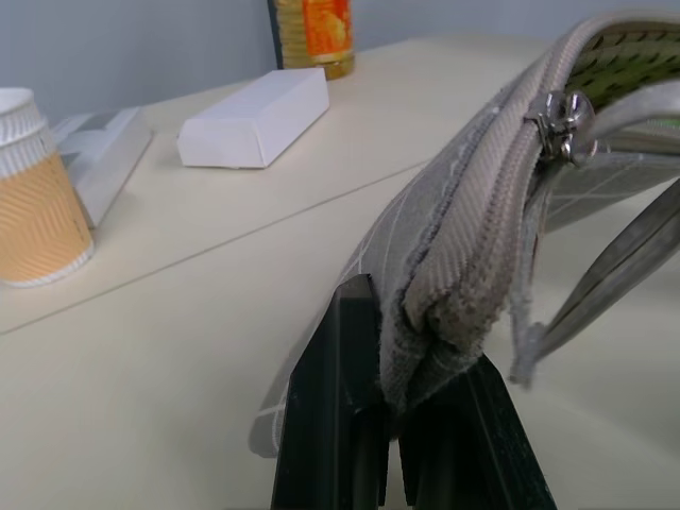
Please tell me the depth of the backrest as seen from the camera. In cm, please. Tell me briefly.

The camera can't see the backrest from here.

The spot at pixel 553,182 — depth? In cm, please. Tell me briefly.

The depth is 6.9 centimeters.

